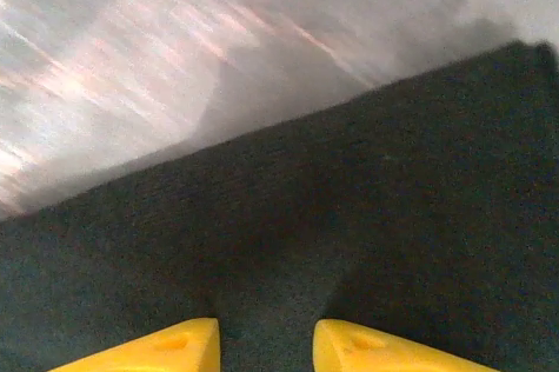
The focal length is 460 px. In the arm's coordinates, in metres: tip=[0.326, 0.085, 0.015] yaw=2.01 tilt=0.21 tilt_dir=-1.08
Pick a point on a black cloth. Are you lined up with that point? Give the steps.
Black cloth: pixel (412, 211)
Spot straight below the gripper: (271, 338)
Gap right in the image ≈ 0.023 m
Gap up in the image ≈ 0.033 m
Image right, in the arm's axes = (cos(yaw), sin(yaw)) = (cos(2.01), sin(2.01)) = (-0.425, 0.905)
Image up, in the arm's axes = (-sin(yaw), cos(yaw)) = (-0.905, -0.425)
Move = gap right × image right + gap up × image up = 0.023 × (-0.425, 0.905) + 0.033 × (-0.905, -0.425) = (-0.040, 0.007) m
New position = tip + move = (0.326, 0.085) + (-0.040, 0.007) = (0.286, 0.092) m
Distance to move = √((-0.040)² + 0.007²) = 0.041 m
Lined up (within 0.02 m)? 0.041 ≥ 0.02, so no
